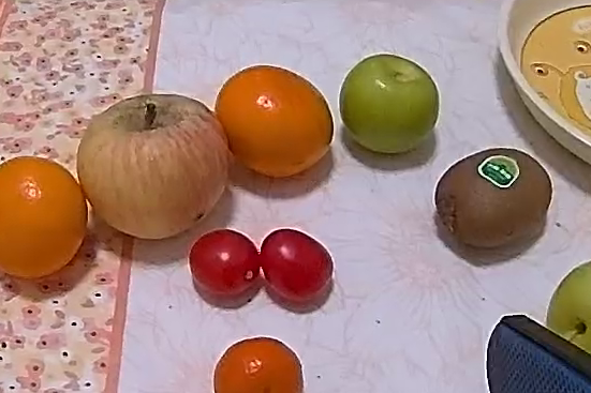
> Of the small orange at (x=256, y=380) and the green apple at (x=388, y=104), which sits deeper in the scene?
green apple
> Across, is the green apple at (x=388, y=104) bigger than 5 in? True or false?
False
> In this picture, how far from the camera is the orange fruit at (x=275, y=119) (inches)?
15.5
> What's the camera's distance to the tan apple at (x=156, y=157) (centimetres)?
36.0
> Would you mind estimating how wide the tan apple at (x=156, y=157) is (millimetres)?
70
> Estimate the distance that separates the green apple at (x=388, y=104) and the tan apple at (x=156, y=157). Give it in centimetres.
12.6
